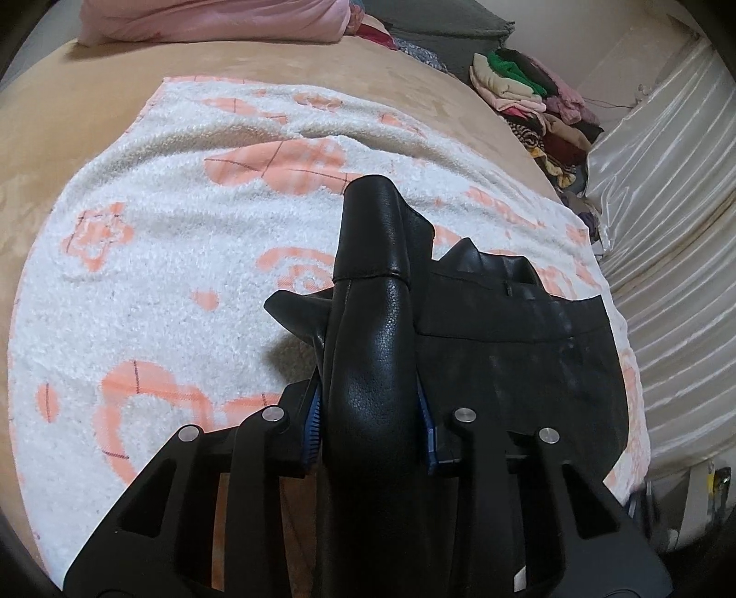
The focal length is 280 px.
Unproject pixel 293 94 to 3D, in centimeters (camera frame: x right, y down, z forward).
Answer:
(-9.8, -27.4, 30.8)

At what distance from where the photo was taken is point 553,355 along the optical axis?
0.785 ft

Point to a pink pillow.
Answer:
(207, 20)

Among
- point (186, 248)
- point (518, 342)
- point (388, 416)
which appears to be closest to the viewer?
point (388, 416)

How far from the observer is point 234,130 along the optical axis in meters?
0.217

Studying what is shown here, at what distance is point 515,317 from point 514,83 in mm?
1590

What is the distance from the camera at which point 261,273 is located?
0.176 metres

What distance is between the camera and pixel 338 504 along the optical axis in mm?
67

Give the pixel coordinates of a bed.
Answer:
(69, 137)

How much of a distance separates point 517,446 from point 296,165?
0.860 feet

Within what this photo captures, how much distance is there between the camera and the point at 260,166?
0.221 meters

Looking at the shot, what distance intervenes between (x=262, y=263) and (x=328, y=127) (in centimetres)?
19.8

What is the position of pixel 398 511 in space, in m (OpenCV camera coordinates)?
(0.009, 0.059, 0.062)

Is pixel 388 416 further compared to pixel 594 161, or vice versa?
pixel 594 161

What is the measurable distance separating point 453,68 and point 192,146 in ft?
5.963

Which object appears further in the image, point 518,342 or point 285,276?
point 518,342

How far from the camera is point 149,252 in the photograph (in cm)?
14.2

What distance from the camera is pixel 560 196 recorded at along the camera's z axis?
1.371 meters

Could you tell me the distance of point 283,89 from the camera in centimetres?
30.5
